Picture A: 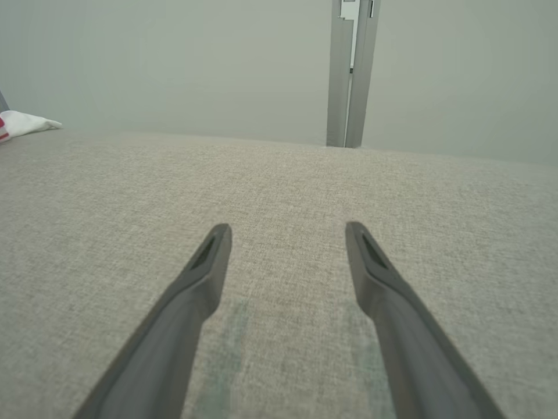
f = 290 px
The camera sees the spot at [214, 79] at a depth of 55.9 centimeters.
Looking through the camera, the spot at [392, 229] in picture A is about 16.5 centimeters away.
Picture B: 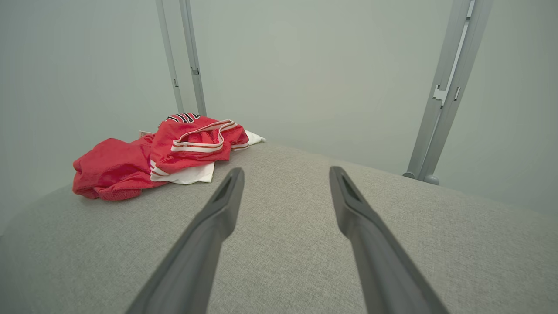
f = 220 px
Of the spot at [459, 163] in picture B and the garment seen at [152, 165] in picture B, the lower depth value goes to the garment seen at [152, 165] in picture B.
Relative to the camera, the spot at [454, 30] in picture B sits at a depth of 47.6 centimeters.
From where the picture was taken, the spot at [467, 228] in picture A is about 16.3 centimeters away.
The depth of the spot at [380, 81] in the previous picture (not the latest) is 48.6 centimeters.
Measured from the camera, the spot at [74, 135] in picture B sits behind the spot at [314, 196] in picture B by 31.8 centimeters.
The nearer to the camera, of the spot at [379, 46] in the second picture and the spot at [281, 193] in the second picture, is the spot at [281, 193] in the second picture.
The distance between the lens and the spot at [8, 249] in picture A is 15.9 centimeters.
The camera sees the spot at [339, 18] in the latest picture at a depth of 59.5 centimeters.
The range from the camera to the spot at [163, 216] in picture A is 17.9 centimeters.
